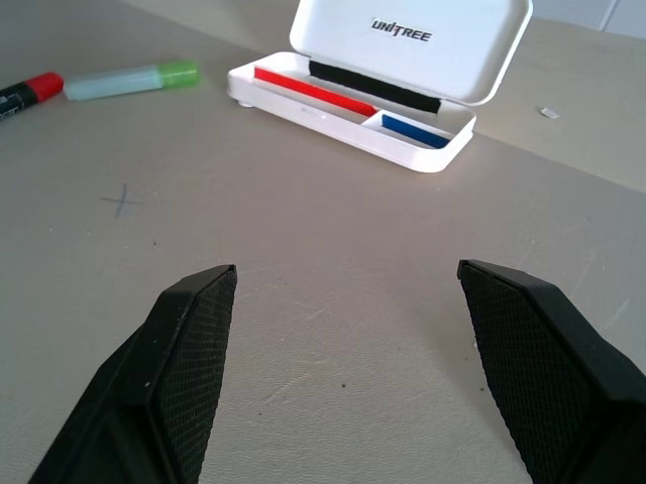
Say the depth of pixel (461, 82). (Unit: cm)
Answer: Estimated at 32.6cm.
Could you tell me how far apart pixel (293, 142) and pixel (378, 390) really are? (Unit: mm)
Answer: That's roughly 202mm.
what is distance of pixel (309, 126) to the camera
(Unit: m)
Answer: Estimated at 0.320m.
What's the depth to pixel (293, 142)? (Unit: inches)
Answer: About 12.1in from the camera.
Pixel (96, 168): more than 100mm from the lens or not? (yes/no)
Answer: yes
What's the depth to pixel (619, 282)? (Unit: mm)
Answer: Around 217mm.
